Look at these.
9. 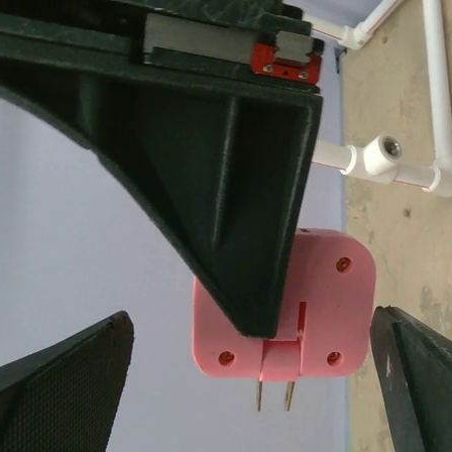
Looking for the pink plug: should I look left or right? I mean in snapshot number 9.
right
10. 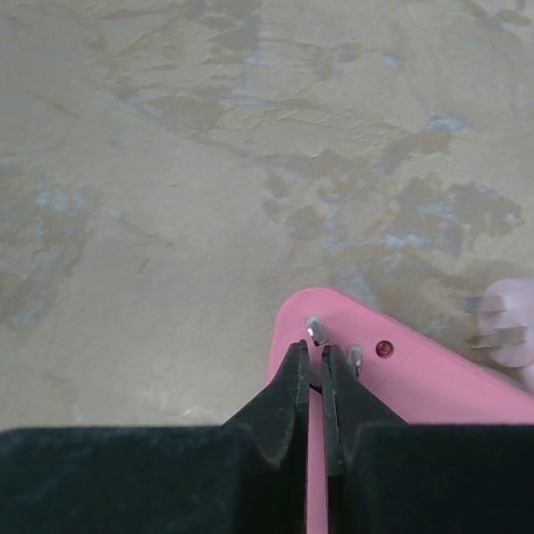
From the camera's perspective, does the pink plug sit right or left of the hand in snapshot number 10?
right
